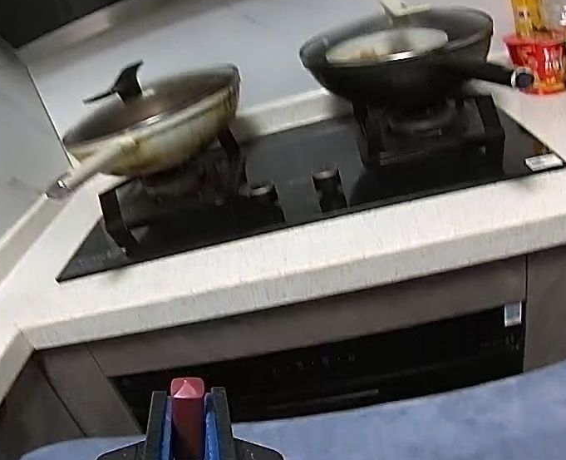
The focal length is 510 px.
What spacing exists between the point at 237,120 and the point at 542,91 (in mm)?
636

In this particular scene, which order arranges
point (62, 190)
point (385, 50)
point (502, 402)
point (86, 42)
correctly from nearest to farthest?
point (502, 402)
point (62, 190)
point (385, 50)
point (86, 42)

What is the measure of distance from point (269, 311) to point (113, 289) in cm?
21.7

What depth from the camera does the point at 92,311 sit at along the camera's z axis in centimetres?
62.8

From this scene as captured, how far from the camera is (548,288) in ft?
1.970

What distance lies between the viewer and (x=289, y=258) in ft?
2.011

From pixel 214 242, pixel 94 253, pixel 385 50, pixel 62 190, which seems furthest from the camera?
pixel 385 50

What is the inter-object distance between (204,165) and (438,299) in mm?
460

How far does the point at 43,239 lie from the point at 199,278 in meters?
0.464

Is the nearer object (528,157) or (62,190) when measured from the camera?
(62,190)

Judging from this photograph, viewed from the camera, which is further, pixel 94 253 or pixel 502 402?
pixel 94 253

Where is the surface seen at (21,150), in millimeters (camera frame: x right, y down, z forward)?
(-538, -176, 970)

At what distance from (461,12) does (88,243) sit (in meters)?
0.741

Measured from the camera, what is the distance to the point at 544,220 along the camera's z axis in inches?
21.39

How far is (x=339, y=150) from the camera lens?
86.8 centimetres

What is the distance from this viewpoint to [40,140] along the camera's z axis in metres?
1.046

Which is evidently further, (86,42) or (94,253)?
(86,42)

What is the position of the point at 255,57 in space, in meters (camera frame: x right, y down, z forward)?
(-0.048, -0.363, 1.047)

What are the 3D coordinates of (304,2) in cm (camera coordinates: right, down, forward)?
(5.9, -46.7, 98.9)

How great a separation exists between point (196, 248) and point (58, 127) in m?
0.647

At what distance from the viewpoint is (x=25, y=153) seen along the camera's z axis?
98.1 centimetres

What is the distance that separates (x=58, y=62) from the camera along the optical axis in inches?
41.36

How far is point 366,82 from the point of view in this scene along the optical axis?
28.47 inches
